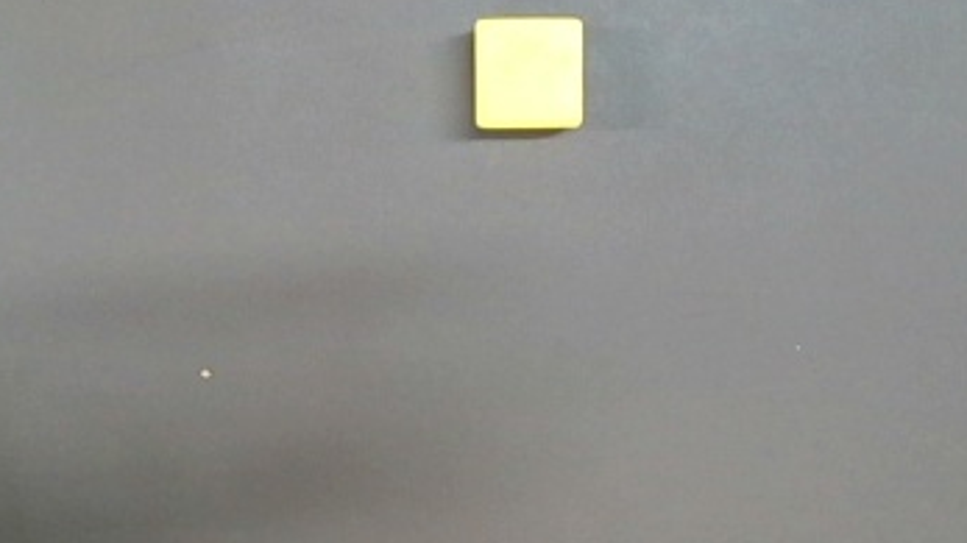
Grasp planning: width of the yellow block, in meters? 0.049m
What distance is the yellow block from the camera at, in meters? 0.501m
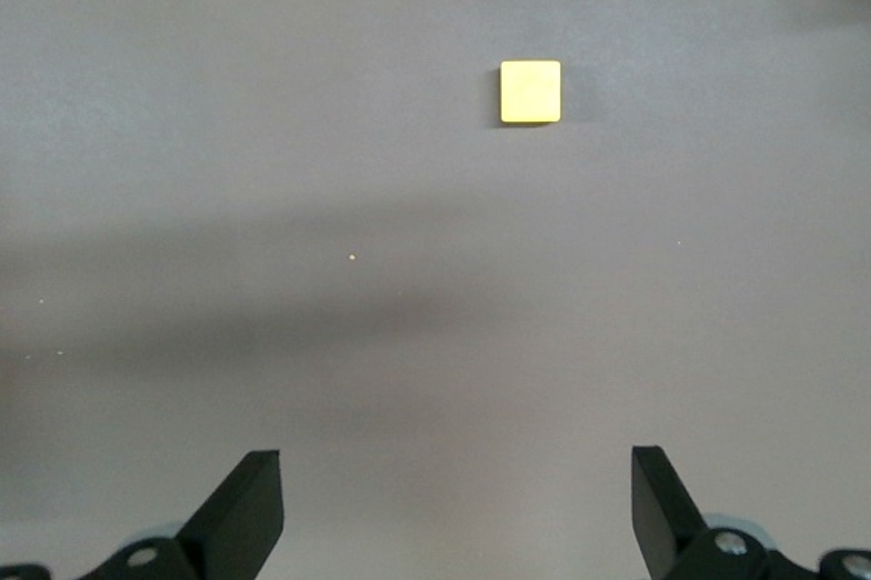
What distance is the yellow block from the camera at, in meters? 0.501m
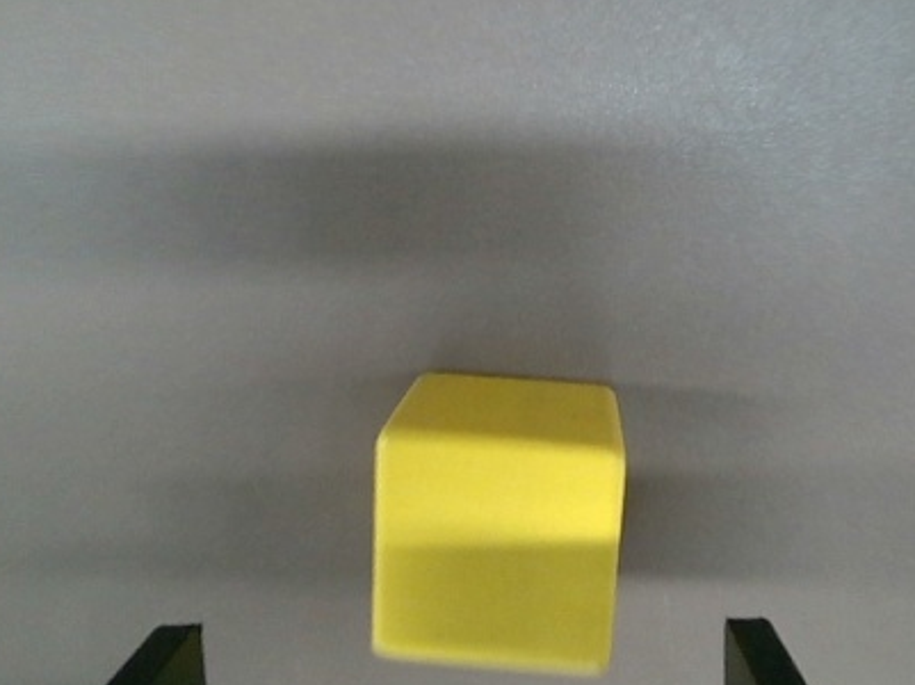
What distance is the yellow block from the camera at, in meters? 0.177m
